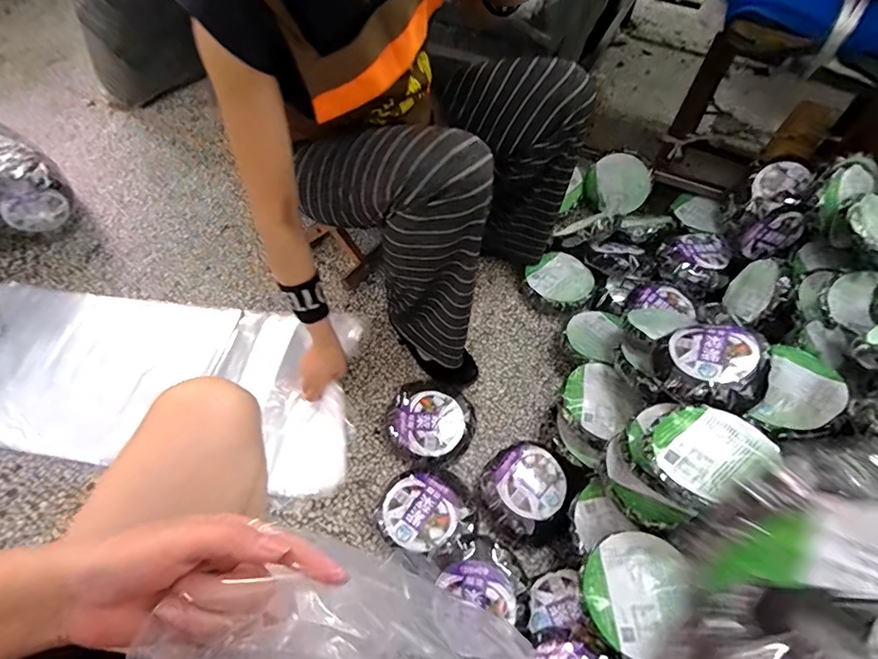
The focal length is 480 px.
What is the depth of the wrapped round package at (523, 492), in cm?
81.6
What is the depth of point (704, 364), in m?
0.716
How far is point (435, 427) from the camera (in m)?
0.858
